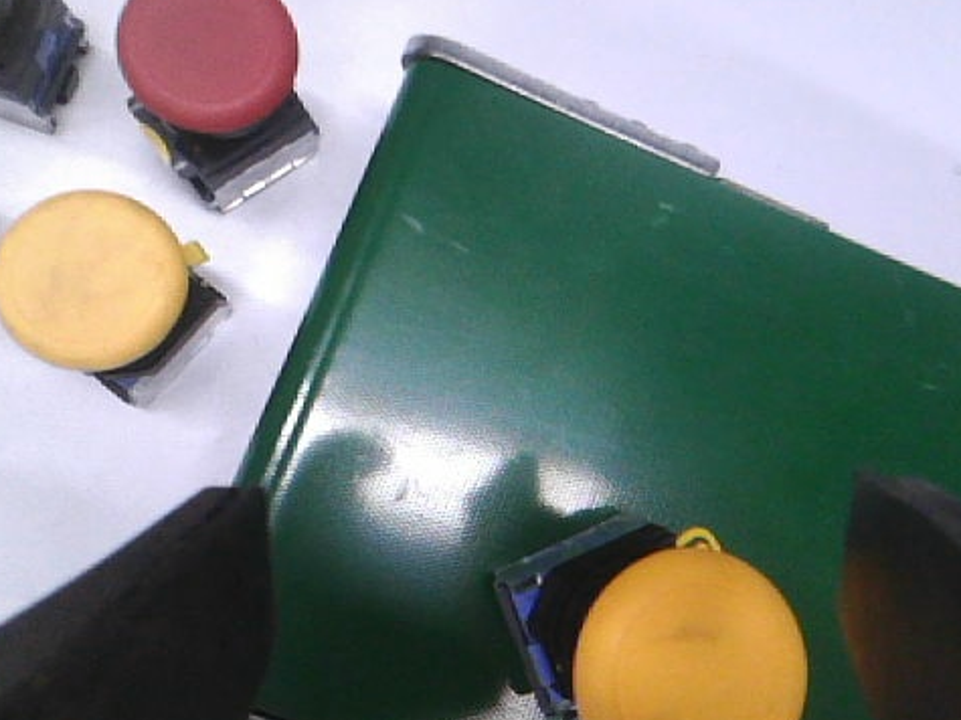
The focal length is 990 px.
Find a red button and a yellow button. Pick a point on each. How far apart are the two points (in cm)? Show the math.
Red button: at (207, 49), depth ~ 21.9 cm
Yellow button: at (92, 270), depth ~ 20.8 cm
Offset in the image plane ~ 5.3 cm
Depth offset = 21.9 - 20.8 = 1.1 cm
Straight-line distance = sqrt(offset in the image plane**2 + depth offset**2) = sqrt(5.3**2 + 1.1**2) = 5.4 cm
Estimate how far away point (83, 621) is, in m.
0.08
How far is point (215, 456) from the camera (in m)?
0.28
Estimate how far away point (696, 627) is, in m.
0.15
